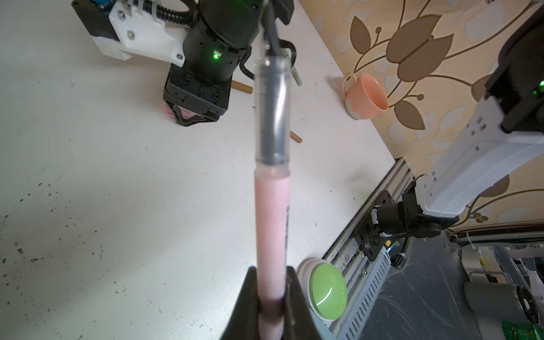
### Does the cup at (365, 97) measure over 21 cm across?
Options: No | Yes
No

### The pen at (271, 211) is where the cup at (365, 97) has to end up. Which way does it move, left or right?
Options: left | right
left

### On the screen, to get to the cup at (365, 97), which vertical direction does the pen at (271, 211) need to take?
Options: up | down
up

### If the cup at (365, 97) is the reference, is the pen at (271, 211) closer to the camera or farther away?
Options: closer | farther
closer

